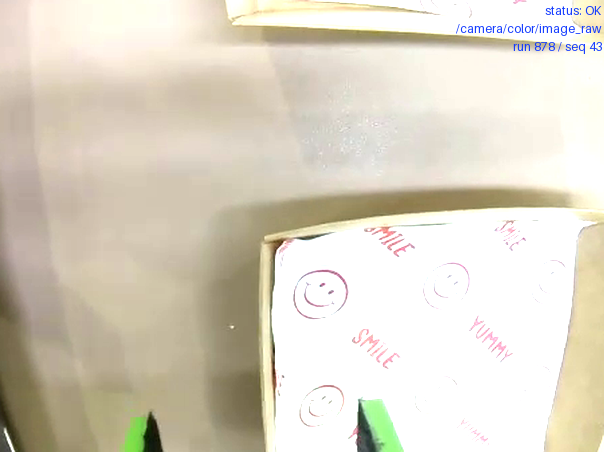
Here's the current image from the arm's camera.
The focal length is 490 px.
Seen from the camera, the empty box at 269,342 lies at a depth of 0.143 m.
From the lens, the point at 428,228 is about 0.159 m away.
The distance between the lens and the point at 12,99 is 0.133 m.
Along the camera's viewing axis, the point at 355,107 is 0.148 m out.
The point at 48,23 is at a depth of 0.129 m.
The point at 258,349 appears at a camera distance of 0.162 m.
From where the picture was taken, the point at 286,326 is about 0.161 m away.
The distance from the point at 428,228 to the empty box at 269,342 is 0.065 m.
